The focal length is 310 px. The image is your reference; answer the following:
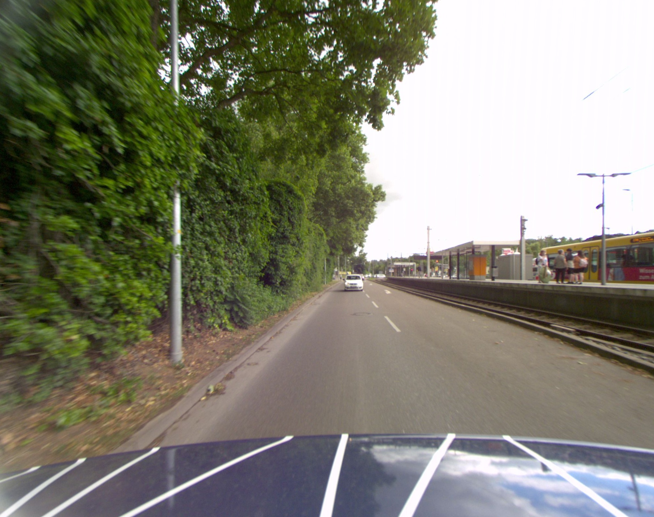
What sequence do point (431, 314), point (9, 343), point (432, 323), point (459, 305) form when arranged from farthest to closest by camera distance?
1. point (459, 305)
2. point (431, 314)
3. point (432, 323)
4. point (9, 343)

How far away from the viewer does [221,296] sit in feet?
22.1

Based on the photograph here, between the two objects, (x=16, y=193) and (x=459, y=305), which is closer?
(x=16, y=193)

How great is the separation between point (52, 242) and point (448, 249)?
86.3 ft

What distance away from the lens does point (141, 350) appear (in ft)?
12.7

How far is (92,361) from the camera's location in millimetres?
3641

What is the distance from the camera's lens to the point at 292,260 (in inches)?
508

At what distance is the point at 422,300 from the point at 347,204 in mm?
12626

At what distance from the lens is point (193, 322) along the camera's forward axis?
619cm

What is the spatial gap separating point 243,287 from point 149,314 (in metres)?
3.83

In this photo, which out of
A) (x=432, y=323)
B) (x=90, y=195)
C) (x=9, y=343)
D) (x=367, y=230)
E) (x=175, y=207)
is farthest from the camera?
(x=367, y=230)

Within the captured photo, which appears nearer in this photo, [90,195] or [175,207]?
[90,195]

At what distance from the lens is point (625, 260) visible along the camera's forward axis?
17537mm

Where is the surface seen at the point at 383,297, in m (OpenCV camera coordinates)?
(3.87, 2.60, 20.69)

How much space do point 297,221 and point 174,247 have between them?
8.31 m

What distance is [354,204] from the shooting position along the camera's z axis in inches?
1174

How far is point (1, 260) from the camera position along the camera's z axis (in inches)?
116

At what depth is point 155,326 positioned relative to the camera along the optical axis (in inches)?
179

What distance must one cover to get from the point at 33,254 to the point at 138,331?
1.40m

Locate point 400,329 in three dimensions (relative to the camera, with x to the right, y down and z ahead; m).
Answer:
(2.18, 2.08, 8.94)

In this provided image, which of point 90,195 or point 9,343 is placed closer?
point 9,343

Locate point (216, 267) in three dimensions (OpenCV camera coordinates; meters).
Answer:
(-2.29, 0.20, 6.76)

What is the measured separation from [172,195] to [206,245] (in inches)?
65.9
